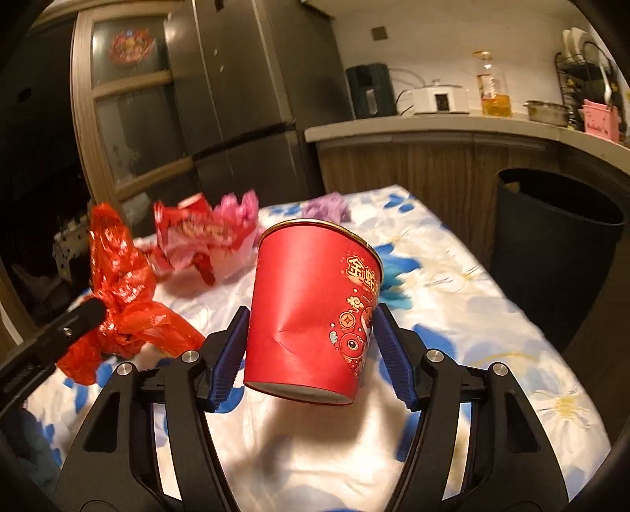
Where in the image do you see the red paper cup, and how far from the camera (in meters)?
[315,311], 0.097 meters

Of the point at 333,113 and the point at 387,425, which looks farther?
the point at 333,113

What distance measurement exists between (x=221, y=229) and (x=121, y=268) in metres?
0.130

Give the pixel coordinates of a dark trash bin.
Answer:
[551,244]

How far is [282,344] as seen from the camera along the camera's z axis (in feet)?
0.290

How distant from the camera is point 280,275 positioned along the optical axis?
109 millimetres

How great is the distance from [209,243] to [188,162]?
124.4cm

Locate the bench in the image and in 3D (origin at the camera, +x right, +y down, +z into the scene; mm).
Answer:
(492, 315), at (155, 56, 158)

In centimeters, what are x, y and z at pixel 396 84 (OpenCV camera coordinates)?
(45.8, -90.3, 102.1)

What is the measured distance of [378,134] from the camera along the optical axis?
76.3 centimetres

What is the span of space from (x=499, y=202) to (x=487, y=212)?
599 mm

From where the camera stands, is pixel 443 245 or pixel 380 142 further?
pixel 380 142

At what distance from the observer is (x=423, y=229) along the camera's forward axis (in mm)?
326

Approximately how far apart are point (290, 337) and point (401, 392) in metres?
0.048

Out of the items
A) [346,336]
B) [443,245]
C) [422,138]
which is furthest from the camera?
[422,138]

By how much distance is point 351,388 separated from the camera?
90 mm

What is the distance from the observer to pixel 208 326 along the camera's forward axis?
21.6 centimetres

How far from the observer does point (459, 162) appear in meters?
0.658

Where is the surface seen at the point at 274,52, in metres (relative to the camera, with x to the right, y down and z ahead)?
(-0.144, -0.749, 0.670)

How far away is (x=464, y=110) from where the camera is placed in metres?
0.742
